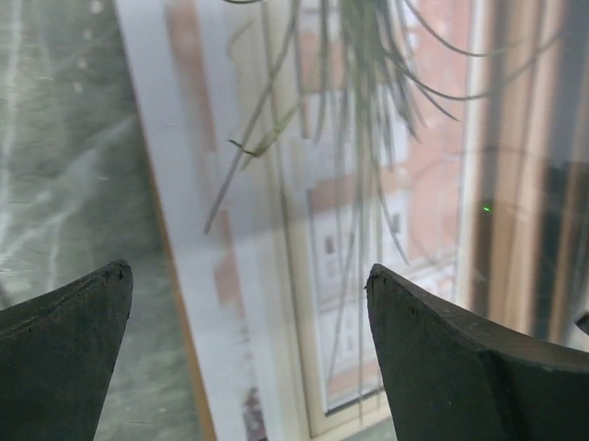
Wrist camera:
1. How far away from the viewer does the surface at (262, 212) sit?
189 millimetres
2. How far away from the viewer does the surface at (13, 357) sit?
74 millimetres
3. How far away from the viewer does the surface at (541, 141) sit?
259 millimetres
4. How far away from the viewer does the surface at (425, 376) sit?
96 millimetres
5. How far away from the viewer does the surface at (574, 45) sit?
245 millimetres
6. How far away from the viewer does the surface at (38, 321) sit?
84 millimetres
